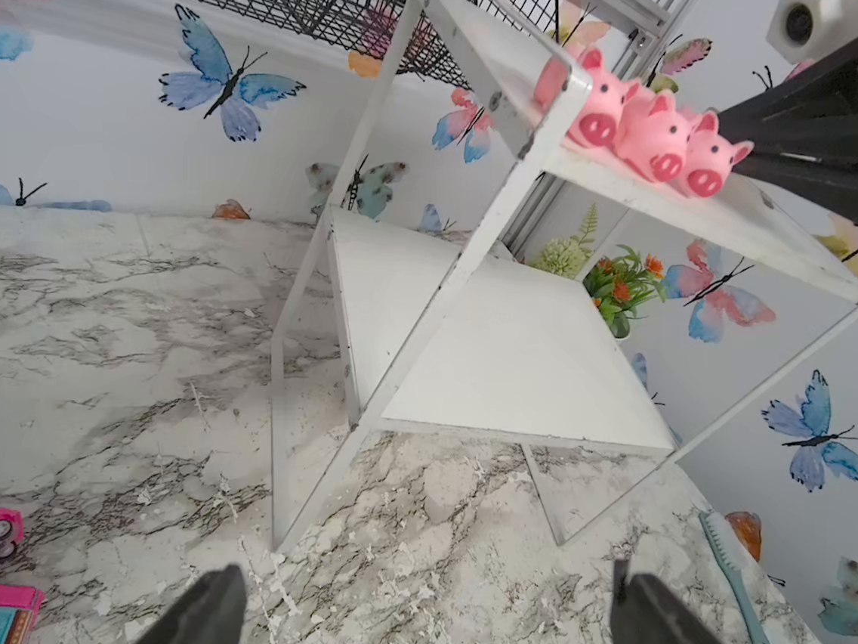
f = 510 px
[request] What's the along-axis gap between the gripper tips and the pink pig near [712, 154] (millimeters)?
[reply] 156 mm
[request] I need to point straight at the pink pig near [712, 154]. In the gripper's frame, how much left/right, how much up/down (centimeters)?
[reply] Right by 12.2 cm / up by 4.4 cm
